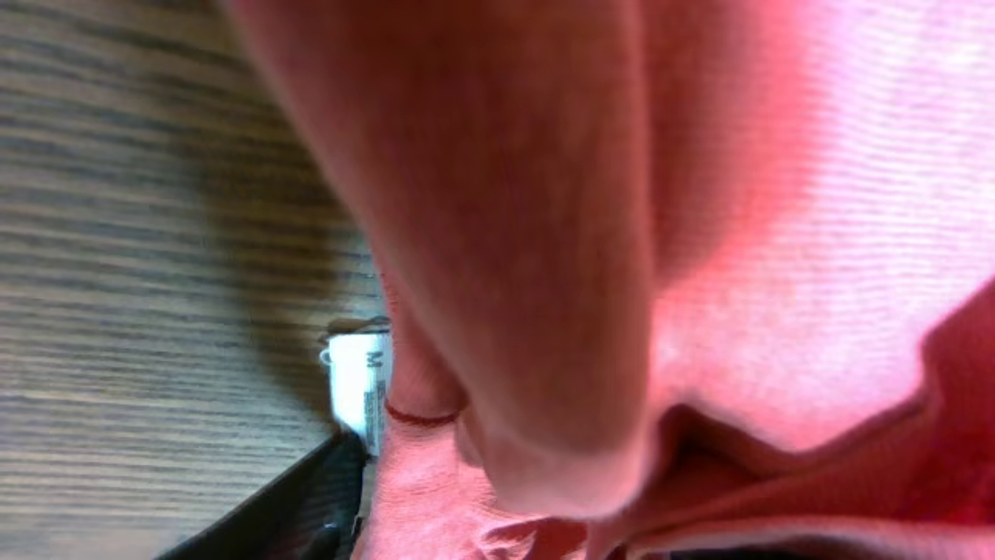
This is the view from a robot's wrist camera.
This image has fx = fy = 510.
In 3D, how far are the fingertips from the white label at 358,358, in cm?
About 3.3 centimetres.
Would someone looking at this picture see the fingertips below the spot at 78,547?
No.
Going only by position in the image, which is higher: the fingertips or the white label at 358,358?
The white label at 358,358.
